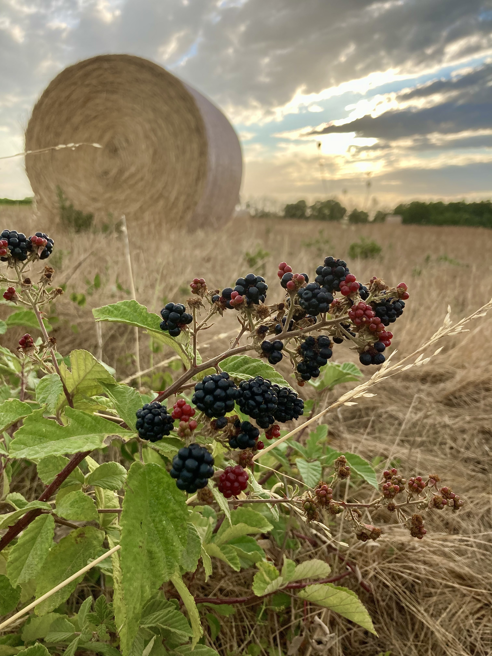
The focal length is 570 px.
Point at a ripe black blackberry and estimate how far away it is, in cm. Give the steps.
Pixel: (258, 400)
Edges: (250, 378), (268, 427)
Apparent size = √((268 - 250)² + (427 - 378)²) = 52 px
Actual size ≈ 2.2 cm
Distance from the camera = focal length · actual size / apparent size = 570 · 2.2 / 52 = 24.1 cm
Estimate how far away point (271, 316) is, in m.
0.27
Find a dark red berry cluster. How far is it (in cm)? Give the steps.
Pixel: (184, 418)
Edges: (180, 399), (188, 436)
Apparent size = √((188 - 180)² + (436 - 399)²) = 38 px
Actual size ≈ 1.6 cm
Distance from the camera = focal length · actual size / apparent size = 570 · 1.6 / 38 = 24.0 cm
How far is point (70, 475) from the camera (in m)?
0.29
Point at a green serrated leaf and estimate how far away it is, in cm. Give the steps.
Pixel: (62, 436)
Edges: (10, 443), (128, 431)
Apparent size = √((128 - 10)² + (443 - 431)²) = 119 px
Actual size ≈ 4.9 cm
Distance from the camera = focal length · actual size / apparent size = 570 · 4.9 / 119 = 23.5 cm
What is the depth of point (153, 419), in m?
0.23
